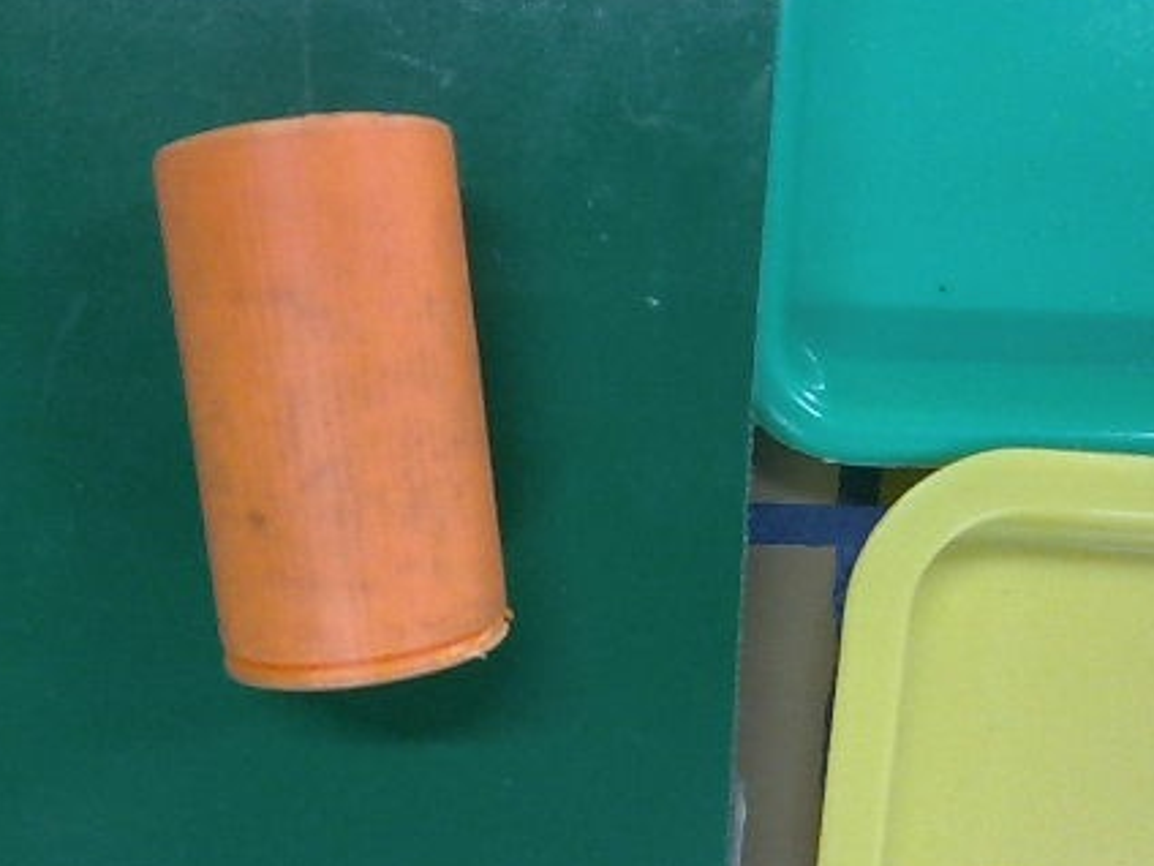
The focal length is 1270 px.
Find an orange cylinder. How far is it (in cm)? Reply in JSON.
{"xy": [311, 227], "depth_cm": 17.3}
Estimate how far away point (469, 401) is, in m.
0.192
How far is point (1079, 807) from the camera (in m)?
0.309
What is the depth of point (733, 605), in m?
0.225
